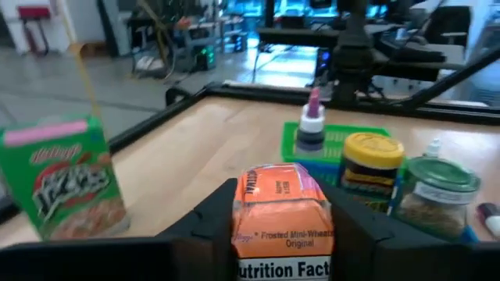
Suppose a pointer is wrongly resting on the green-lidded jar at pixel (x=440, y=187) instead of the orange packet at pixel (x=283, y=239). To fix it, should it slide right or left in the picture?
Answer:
left
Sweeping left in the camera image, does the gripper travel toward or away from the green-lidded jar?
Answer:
away from
